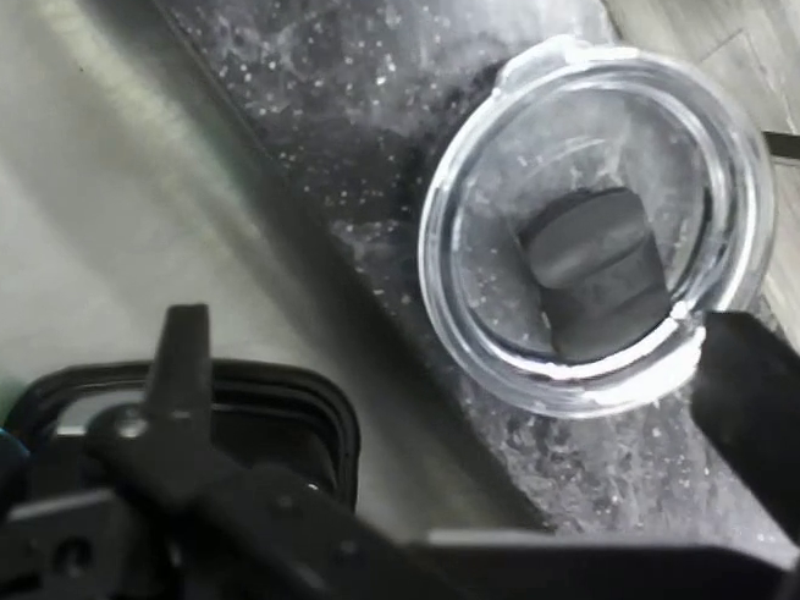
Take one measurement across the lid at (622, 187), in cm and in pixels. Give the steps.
True span ≈ 8.6 cm
Opposite edges: (485, 386), (701, 75)
Span in pixels = sqrt((701 - 485)^2 + (386 - 75)^2) = 379 px
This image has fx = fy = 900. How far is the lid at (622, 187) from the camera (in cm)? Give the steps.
Depth = focal length * true span / span in pixels = 900 * 8.6 / 379 = 20.4 cm
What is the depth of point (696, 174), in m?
0.216
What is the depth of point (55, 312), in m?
0.349
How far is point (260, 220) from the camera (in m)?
0.352
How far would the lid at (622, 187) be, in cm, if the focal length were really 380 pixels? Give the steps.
Depth = focal length * true span / span in pixels = 380 * 8.6 / 379 = 8.6 cm
